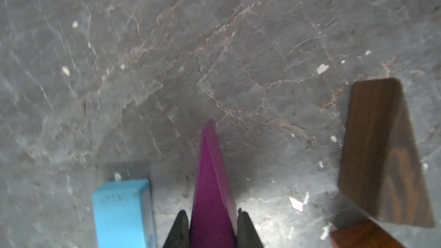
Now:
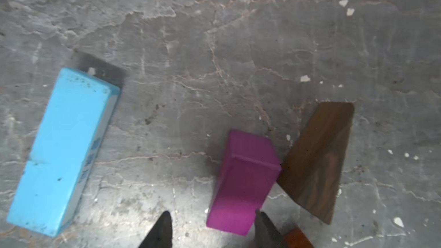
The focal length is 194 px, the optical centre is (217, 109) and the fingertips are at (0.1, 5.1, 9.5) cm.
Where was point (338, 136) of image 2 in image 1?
[395, 124]
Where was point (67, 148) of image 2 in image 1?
out of view
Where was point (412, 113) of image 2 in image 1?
out of view
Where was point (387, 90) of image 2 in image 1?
[430, 24]
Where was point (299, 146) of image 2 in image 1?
[351, 145]
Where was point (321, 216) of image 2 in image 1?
[420, 223]
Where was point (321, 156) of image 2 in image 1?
[385, 157]
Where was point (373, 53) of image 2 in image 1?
out of view
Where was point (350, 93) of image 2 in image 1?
[384, 54]
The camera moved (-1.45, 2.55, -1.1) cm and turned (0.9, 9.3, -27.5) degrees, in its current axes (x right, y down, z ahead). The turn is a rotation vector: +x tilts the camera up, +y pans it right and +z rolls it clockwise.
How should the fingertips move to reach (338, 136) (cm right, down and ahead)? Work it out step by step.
Same point in image 1: (395, 124)
Lens distortion: small
Corrected for the turn = (395, 124) rotated by (-0.9, -9.3, 27.5) degrees = (322, 190)
Disparity in y = 190 − 136 = 54 px
Pixels from centre = 190 − 109 = 81 px
Depth = (focal length × move down − pixels from centre × move ahead) / disparity = (194 × 2.55 − 81 × (-1.1)) / 54 = (494.7 − (-89.1)) / 54 = 583.8 / 54 = 10.8 cm
Right of the camera = (x − centre x) × depth / focal length = (338 − 217) × 10.8 / 194 = 6.7 cm
Down from the camera = (y − centre y) × depth / focal length = (136 − 109) × 10.8 / 194 = 1.5 cm
From the fingertips = (right, down, depth) − fingertips = (6.7, 1.5, 10.8) − (0.1, 5.1, 9.5) = (6.6, -3.6, 1.3) cm
Between the fingers? no
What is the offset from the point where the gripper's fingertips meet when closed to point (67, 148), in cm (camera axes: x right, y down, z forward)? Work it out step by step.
Same point in image 1: out of view, so can't triangulate
Estimated depth ≈ 10.6 cm
Right of the camera = (x − centre x) × depth / focal length = (67 − 217) × 10.6 / 194 = -8.2 cm
Down from the camera = (y − centre y) × depth / focal length = (148 − 109) × 10.6 / 194 = 2.1 cm
From the fingertips = (right, down, depth) − fingertips = (-8.2, 2.1, 10.6) − (0.1, 5.1, 9.5) = (-8.3, -3.0, 1.1) cm
Between the fingers? no
